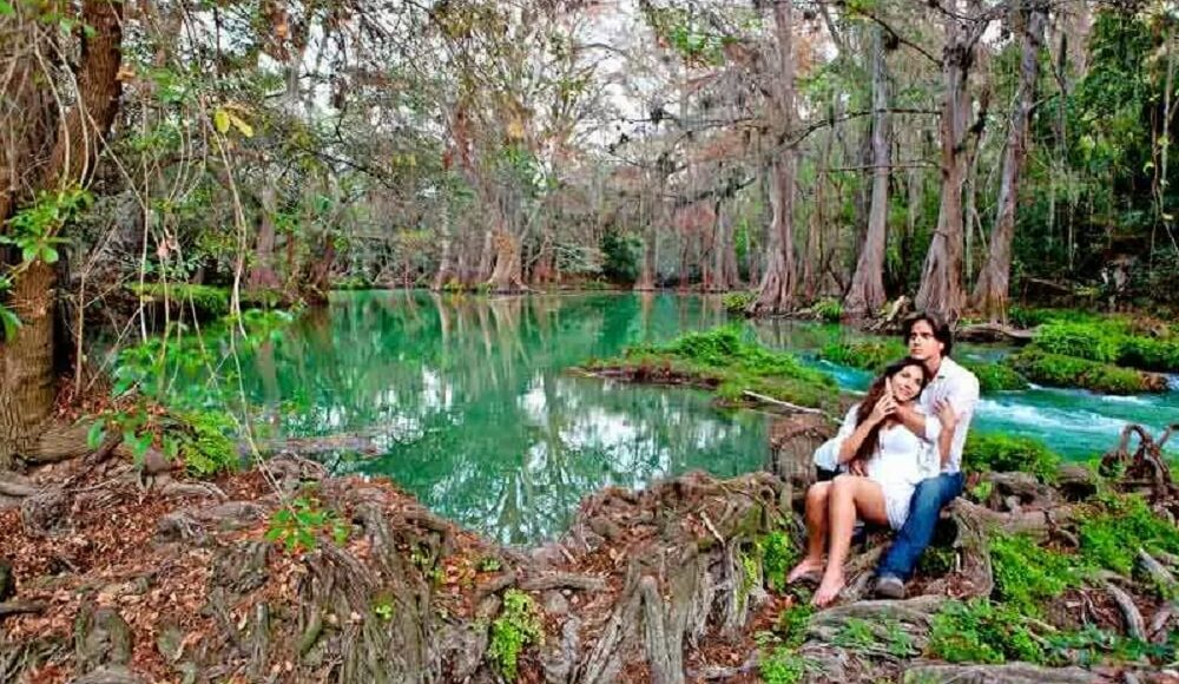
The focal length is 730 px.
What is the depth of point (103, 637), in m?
2.670
